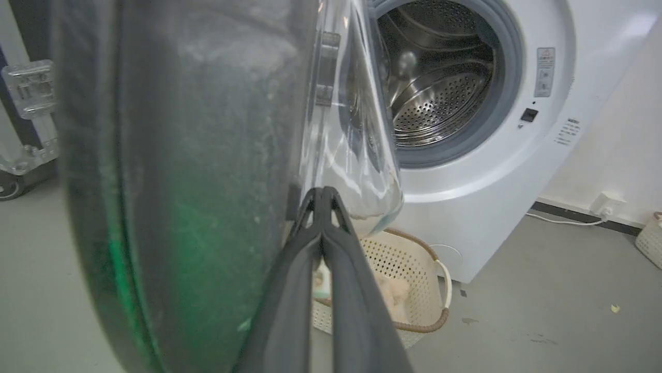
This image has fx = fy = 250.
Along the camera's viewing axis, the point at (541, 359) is 0.57m out.
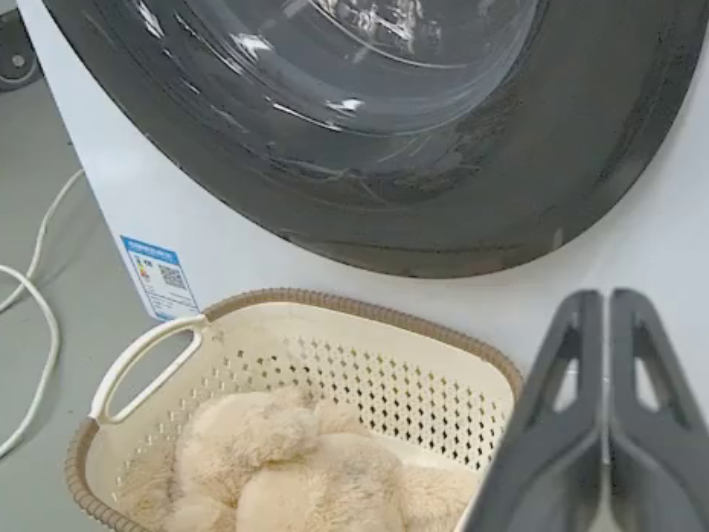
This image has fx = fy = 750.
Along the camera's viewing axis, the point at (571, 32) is 0.38m out.
